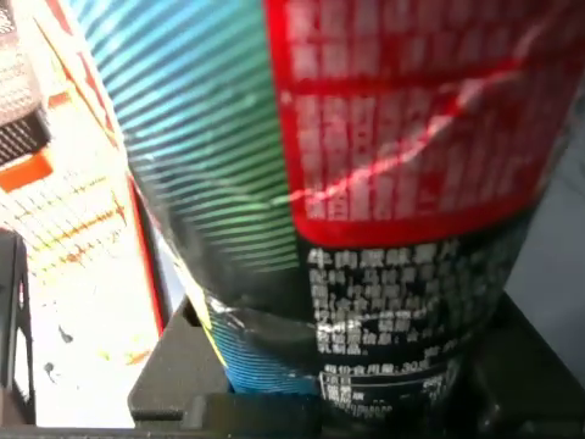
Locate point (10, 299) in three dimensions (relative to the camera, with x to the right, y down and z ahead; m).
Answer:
(-0.296, 0.084, 0.427)

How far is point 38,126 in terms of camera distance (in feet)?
1.971

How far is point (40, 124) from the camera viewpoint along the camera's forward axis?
60.3 cm

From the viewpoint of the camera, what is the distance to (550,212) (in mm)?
275

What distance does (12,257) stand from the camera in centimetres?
46.5

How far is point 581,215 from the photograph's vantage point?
26.0 centimetres

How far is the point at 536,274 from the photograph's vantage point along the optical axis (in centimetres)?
25.1

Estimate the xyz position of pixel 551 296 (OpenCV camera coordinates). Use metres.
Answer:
(0.162, 0.048, 0.240)

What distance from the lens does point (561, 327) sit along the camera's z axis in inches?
8.91

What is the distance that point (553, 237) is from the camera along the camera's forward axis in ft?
0.872

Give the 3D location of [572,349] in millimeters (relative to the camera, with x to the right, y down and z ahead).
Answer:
(158, 74, 217)

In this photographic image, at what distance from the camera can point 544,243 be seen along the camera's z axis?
0.265m
